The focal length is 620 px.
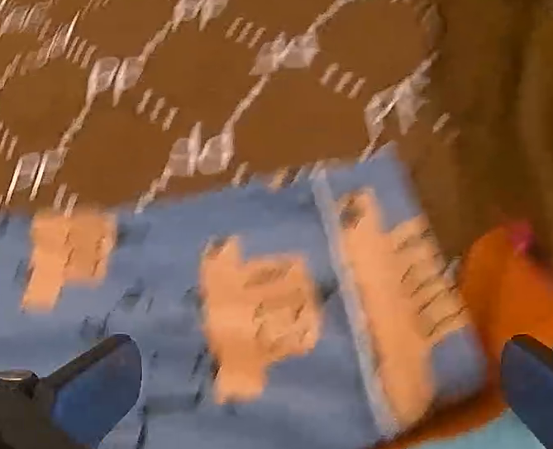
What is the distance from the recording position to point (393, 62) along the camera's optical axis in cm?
31.1

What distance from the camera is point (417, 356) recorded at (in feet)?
0.614

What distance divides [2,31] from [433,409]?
0.395 metres

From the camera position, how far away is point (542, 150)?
0.209 meters

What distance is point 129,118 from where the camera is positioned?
1.093 ft

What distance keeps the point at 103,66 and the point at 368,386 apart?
0.253 m

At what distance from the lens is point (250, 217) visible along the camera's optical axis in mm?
276

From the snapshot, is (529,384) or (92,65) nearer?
(529,384)

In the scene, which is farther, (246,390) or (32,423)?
(246,390)

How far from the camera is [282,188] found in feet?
0.938

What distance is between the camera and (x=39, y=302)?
0.812 feet

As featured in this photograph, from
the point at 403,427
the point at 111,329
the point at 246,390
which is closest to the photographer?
the point at 403,427

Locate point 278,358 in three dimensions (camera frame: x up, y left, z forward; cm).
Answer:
(-4.7, 0.0, 21.2)

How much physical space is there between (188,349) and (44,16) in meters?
0.307

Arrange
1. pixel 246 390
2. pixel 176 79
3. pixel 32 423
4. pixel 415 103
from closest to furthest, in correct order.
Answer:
pixel 32 423
pixel 246 390
pixel 415 103
pixel 176 79

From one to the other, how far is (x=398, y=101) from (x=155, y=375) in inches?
6.90

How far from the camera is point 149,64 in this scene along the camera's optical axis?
1.138ft

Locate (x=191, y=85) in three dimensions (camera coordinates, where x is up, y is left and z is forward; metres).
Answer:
(0.077, 0.048, 0.336)

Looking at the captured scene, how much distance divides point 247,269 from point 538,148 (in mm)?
124

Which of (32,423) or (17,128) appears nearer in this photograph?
(32,423)

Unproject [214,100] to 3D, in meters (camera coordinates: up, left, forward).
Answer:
(0.067, 0.034, 0.329)

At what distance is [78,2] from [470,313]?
34.9 cm
